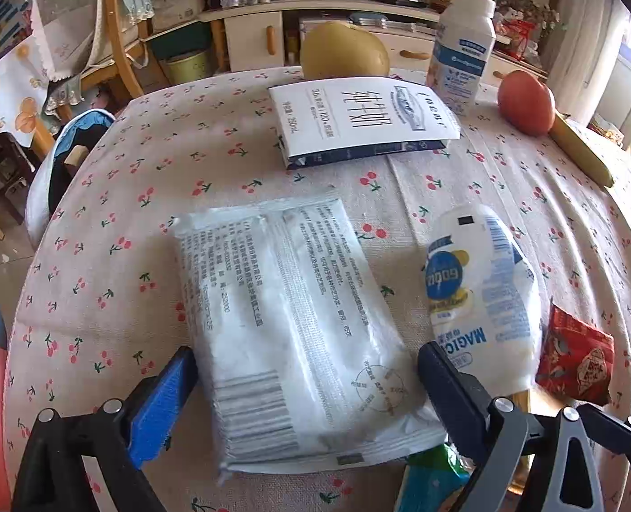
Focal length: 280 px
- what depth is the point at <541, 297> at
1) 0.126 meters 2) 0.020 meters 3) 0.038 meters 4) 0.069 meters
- 1
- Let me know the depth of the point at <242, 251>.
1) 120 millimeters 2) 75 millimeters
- 1
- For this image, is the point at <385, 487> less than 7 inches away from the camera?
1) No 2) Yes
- 2
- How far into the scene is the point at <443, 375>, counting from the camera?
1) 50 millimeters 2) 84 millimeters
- 2
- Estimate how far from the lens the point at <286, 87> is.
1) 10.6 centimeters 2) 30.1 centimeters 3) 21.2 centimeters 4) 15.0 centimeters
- 4
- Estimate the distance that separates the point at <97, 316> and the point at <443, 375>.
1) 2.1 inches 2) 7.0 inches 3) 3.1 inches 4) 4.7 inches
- 2
